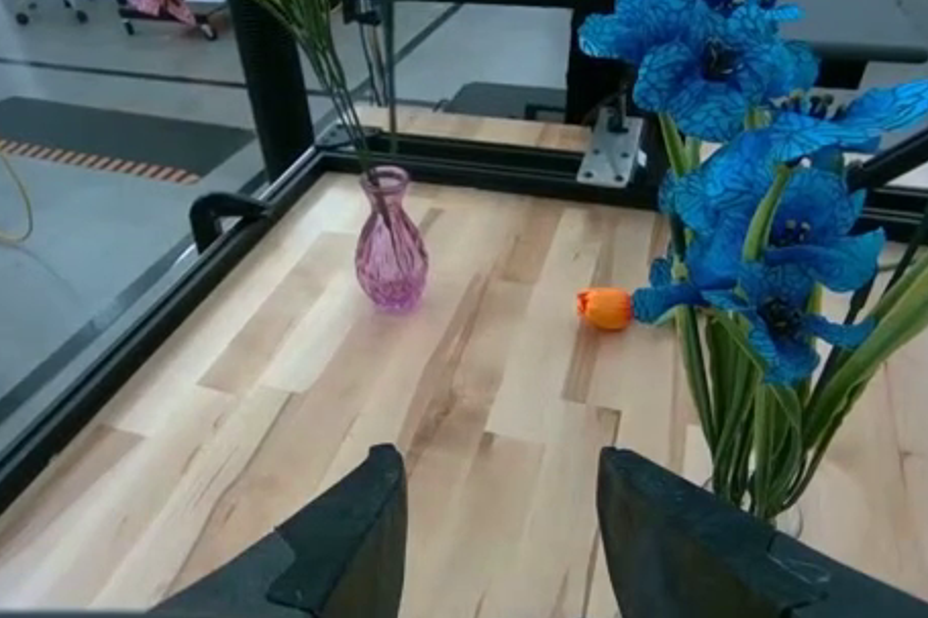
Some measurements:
Operator: If the vase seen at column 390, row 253 rolls and bumps the orange bud, does the orange bud get pushed right or left as the camera sees it?
a) right
b) left
Robot: a
Operator: Which half of a non-mirrored copy of this photo contains the orange bud, left or right?
a) right
b) left
Robot: a
Operator: A stop to keep the vase from being shoved away by the gripper should go on which side of the vase, right or left, in the camera's view?
a) left
b) right
Robot: a
